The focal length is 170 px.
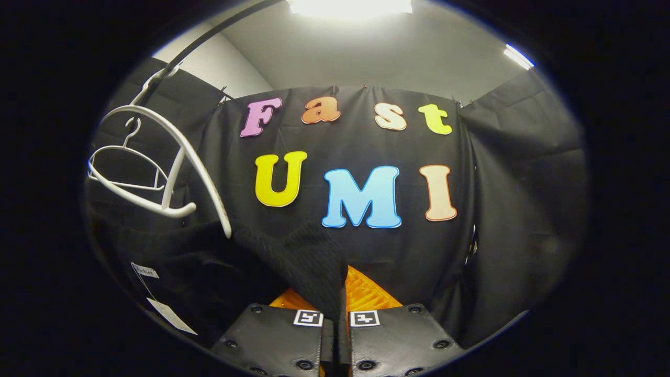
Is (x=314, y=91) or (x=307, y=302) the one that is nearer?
(x=307, y=302)

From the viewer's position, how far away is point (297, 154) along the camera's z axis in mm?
811

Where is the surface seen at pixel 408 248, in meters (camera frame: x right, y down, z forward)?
(0.309, 0.272, 0.635)

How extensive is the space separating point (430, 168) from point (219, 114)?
4.704 ft

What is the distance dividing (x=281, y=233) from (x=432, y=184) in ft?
2.422

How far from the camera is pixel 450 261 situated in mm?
594

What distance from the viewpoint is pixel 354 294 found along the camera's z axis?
3.42 inches

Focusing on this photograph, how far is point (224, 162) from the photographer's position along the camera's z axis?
0.846 m

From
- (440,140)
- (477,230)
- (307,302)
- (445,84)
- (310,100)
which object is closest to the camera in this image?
(307,302)

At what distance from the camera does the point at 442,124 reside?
0.763m

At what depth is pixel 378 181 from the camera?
725mm

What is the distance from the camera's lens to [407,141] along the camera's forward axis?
0.757 m

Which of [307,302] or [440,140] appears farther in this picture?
[440,140]

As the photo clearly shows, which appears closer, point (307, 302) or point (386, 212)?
point (307, 302)

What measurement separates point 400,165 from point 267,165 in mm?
661

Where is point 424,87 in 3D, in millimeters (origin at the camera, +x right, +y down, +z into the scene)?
(1373, -1844, 1850)

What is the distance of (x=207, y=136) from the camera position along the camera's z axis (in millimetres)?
834

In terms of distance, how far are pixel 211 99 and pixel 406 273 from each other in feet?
5.929

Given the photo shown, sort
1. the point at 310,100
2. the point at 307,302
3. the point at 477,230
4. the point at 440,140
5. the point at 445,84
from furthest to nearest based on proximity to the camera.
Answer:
1. the point at 445,84
2. the point at 310,100
3. the point at 440,140
4. the point at 477,230
5. the point at 307,302

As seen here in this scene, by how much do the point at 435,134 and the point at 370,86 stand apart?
22.07 inches

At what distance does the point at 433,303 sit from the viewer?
1.866 feet

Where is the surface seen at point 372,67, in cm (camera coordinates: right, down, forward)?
(50.6, -196.0, 165.9)

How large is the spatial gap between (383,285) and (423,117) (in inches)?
39.99
